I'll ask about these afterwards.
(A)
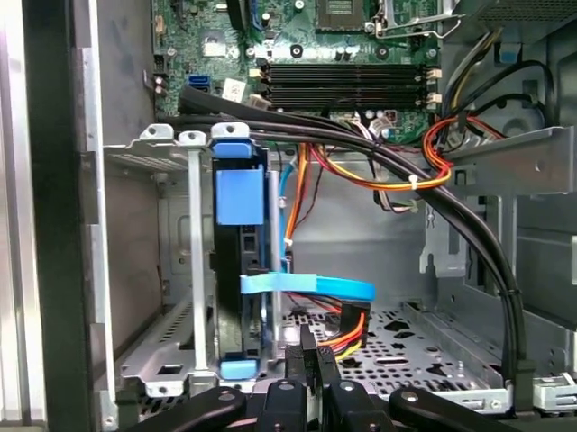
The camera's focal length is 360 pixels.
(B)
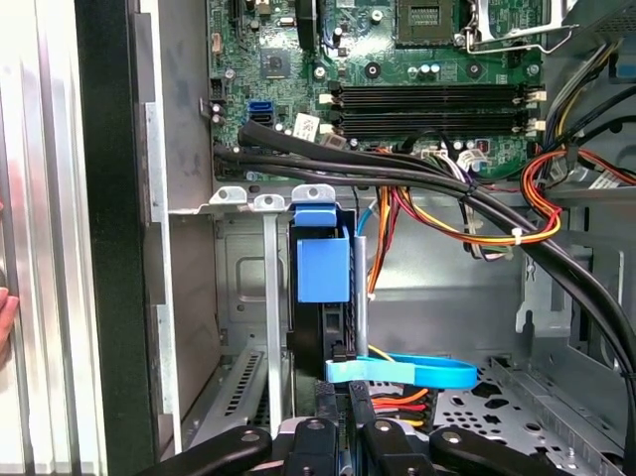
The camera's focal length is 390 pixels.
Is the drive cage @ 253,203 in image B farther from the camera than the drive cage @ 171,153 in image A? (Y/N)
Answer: N
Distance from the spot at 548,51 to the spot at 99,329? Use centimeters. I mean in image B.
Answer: 33.1cm
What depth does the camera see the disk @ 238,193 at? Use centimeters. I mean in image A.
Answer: 16.8cm
